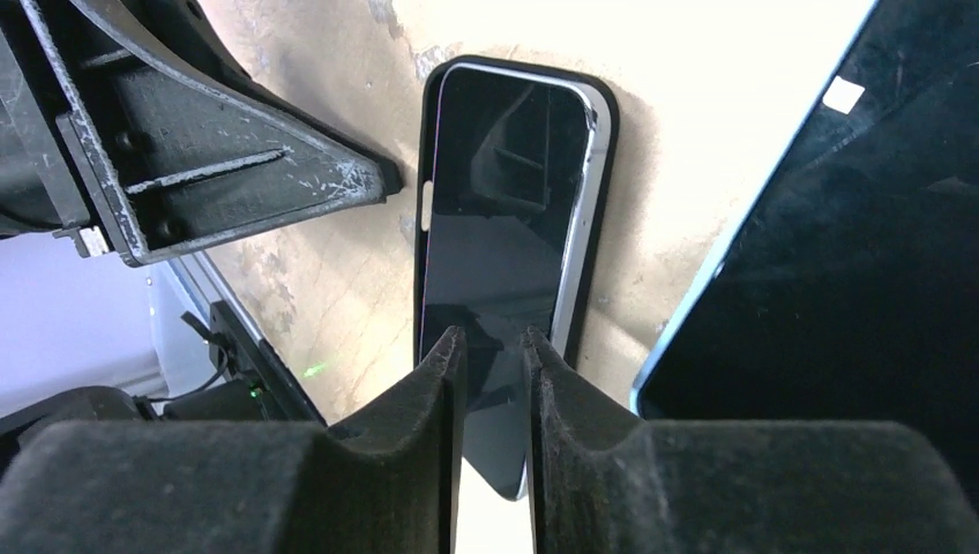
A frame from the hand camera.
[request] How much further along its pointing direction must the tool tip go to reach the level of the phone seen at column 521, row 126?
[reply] 50 millimetres.
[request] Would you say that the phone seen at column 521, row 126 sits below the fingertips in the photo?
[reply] No.
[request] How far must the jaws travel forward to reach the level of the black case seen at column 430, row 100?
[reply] 79 millimetres.
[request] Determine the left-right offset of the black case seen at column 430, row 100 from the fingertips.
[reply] Left: 23 millimetres.
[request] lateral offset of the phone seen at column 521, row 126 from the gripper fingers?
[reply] Right: 8 millimetres.
